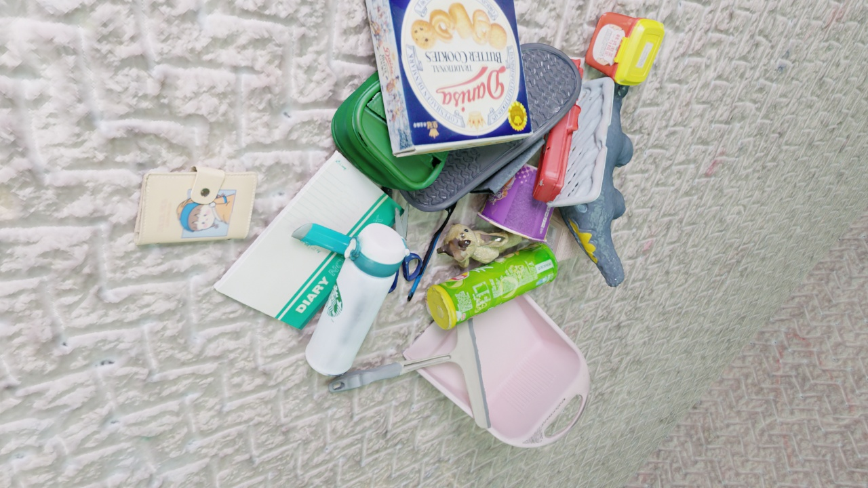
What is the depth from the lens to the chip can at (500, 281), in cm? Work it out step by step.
Edge pixels: (429, 312), (553, 254)
Actual size across the view ≈ 21.6 cm
Size in pixels = √((553 - 429)² + (312 - 254)²) = 137 px
Focal length ≈ 620 px
Depth = focal length · actual size / size in pixels = 620 · 21.6 / 137 = 97.8 cm
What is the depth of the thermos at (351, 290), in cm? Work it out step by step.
Edge pixels: (331, 229), (331, 375)
Actual size across the view ≈ 18.5 cm
Size in pixels = 375 - 229 = 146 px
Depth = focal length · actual size / size in pixels = 620 · 18.5 / 146 = 78.6 cm
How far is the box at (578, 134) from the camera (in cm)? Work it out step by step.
Edge pixels: (589, 80), (564, 206)
Actual size across the view ≈ 17.5 cm
Size in pixels = √((589 - 564)² + (206 - 80)²) = 128 px
Depth = focal length · actual size / size in pixels = 620 · 17.5 / 128 = 84.8 cm
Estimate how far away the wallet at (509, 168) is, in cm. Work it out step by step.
Edge pixels: (473, 193), (543, 139)
Actual size across the view ≈ 12.1 cm
Size in pixels = √((543 - 473)² + (193 - 139)²) = 88 px
Depth = focal length · actual size / size in pixels = 620 · 12.1 / 88 = 85.2 cm
